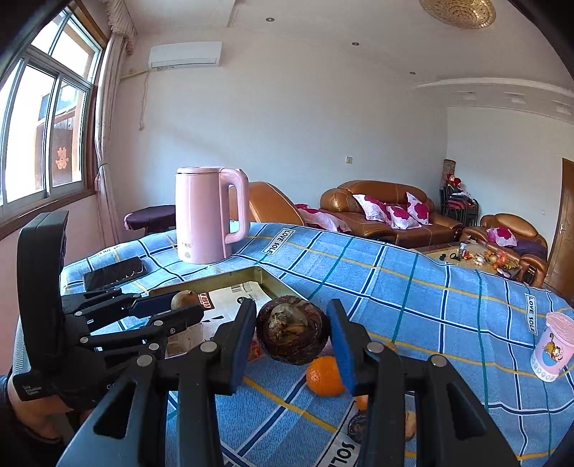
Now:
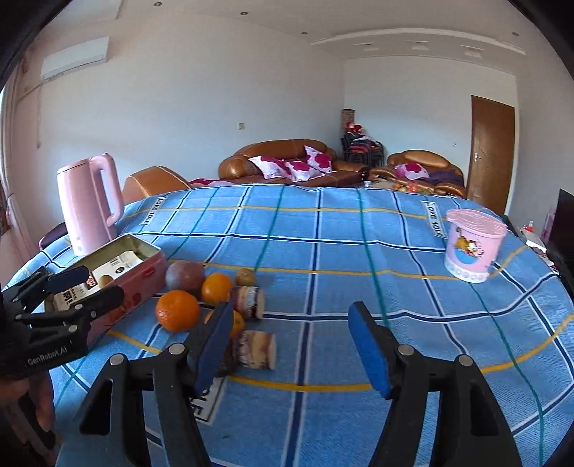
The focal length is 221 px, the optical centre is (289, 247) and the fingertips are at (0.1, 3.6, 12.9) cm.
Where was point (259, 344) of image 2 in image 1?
[411, 423]
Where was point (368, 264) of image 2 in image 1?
[480, 354]
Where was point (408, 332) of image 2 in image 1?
[499, 421]
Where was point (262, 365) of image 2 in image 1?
[410, 438]
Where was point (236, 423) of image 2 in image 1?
out of view
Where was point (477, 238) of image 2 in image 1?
[562, 345]
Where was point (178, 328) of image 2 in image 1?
[325, 393]
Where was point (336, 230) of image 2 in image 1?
[458, 313]
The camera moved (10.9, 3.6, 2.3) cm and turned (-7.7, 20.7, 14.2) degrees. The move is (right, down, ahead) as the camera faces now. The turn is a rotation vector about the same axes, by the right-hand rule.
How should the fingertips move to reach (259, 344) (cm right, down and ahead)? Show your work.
Same point in image 1: (411, 423)
Lens distortion: too large to triangulate
Estimated depth ~ 15.6 cm
Right of the camera ~ -2.3 cm
Down from the camera ~ 7.4 cm
Offset = (right, down, depth) - fingertips = (-2.3, 7.4, 15.6) - (0.1, 3.6, 12.9) = (-2.4, 3.8, 2.7) cm
Between the fingers? no
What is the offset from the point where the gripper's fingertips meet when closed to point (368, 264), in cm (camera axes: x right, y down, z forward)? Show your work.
Same point in image 1: (480, 354)
Lens distortion: too large to triangulate
Estimated depth ~ 28.7 cm
Right of the camera ~ 10.8 cm
Down from the camera ~ 2.4 cm
Offset = (right, down, depth) - fingertips = (10.8, 2.4, 28.7) - (0.1, 3.6, 12.9) = (10.7, -1.2, 15.8) cm
Between the fingers? no
